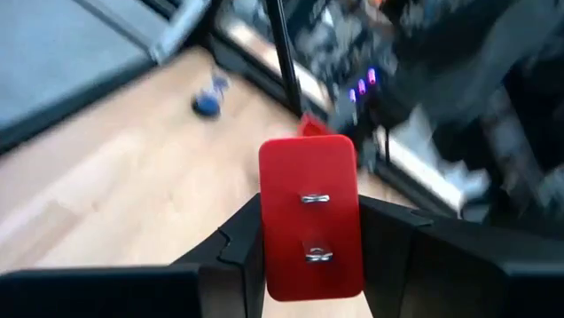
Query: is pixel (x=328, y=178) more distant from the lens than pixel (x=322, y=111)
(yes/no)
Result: no
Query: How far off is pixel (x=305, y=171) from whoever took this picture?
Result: 8.1 centimetres
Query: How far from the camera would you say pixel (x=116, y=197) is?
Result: 30.7 centimetres
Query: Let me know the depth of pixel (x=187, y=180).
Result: 36.4 centimetres
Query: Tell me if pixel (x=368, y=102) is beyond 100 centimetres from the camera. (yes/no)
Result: no
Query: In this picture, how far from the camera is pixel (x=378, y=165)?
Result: 60.0 centimetres
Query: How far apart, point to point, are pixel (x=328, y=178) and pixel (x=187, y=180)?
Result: 31.3 centimetres
